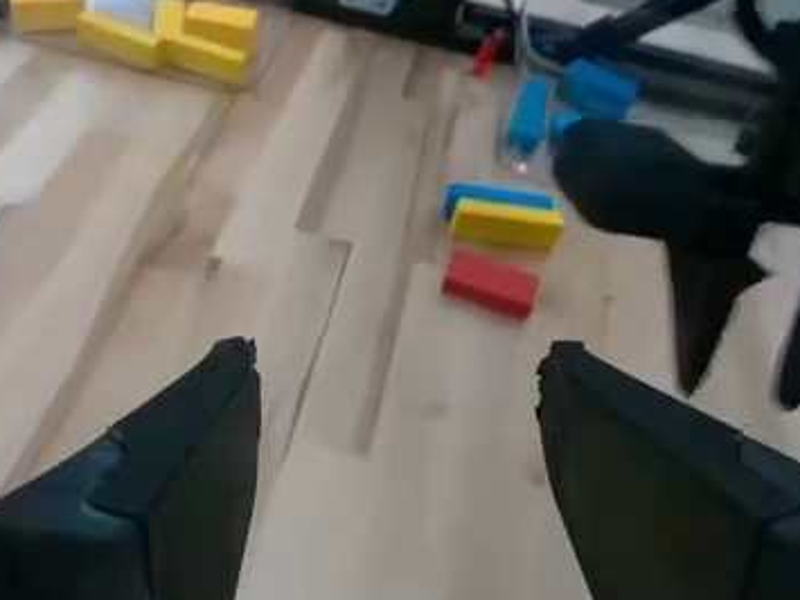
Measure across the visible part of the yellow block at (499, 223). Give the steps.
True span ~ 7.7 cm
Endpoints: (454, 218), (561, 231)
Span in the image = sqrt((561 - 454)**2 + (231 - 218)**2) = 108 px
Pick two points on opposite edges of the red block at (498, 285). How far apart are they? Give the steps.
True span ~ 5.8 cm
Endpoints: (446, 268), (532, 297)
Span in the image = sqrt((532 - 446)**2 + (297 - 268)**2) = 91 px
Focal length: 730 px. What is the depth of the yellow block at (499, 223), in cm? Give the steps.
Distance from the camera = focal length * true span / span in the image = 730 * 7.7 / 108 = 52.0 cm
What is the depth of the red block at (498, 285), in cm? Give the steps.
Distance from the camera = focal length * true span / span in the image = 730 * 5.8 / 91 = 46.5 cm
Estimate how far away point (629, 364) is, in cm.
46.7
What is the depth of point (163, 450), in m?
0.07
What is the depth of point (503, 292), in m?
0.48
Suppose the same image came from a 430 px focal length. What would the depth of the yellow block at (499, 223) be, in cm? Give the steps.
Distance from the camera = focal length * true span / span in the image = 430 * 7.7 / 108 = 30.7 cm
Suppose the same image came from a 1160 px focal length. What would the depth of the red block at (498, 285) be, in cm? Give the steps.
Distance from the camera = focal length * true span / span in the image = 1160 * 5.8 / 91 = 73.9 cm
